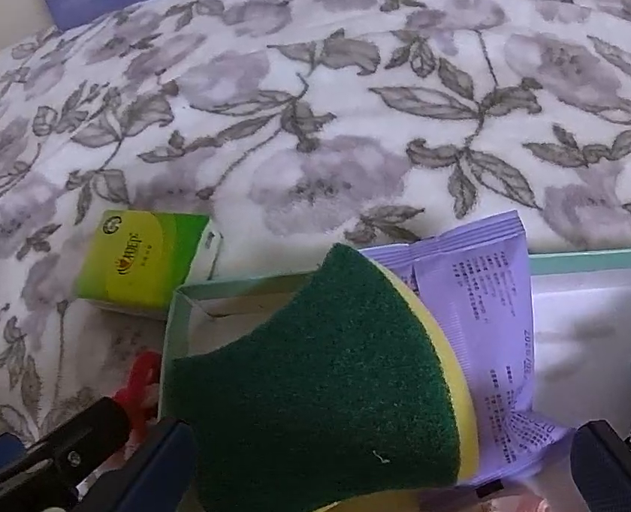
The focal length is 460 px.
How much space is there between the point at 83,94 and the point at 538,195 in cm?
33.6

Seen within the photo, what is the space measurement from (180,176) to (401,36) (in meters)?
0.160

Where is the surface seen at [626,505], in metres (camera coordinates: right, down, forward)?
(0.060, 0.049, 0.066)

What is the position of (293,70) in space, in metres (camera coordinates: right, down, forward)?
(-0.016, -0.113, 0.265)

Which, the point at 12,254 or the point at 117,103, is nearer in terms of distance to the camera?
the point at 12,254

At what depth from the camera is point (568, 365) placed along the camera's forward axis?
16.1 centimetres

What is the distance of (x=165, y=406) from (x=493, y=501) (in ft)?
0.397

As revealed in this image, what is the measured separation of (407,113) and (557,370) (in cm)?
15.4

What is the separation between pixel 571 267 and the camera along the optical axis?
0.161 metres

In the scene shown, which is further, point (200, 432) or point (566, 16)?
point (566, 16)

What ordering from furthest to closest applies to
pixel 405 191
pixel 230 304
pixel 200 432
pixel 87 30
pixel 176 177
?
1. pixel 87 30
2. pixel 176 177
3. pixel 405 191
4. pixel 230 304
5. pixel 200 432

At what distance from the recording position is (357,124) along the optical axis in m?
0.242

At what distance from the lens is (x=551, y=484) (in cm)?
14.1

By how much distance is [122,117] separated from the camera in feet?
0.890

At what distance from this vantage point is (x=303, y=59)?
26.5 centimetres

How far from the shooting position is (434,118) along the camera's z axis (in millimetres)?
235

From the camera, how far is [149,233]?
8.13 inches

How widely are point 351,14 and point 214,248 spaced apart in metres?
0.197

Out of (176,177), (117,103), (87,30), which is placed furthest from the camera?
(87,30)

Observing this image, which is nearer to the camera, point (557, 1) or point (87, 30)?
point (557, 1)

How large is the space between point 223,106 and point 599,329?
0.238 meters

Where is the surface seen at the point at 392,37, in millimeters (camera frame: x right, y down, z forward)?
(45, -139, 266)

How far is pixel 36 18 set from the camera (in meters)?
0.426
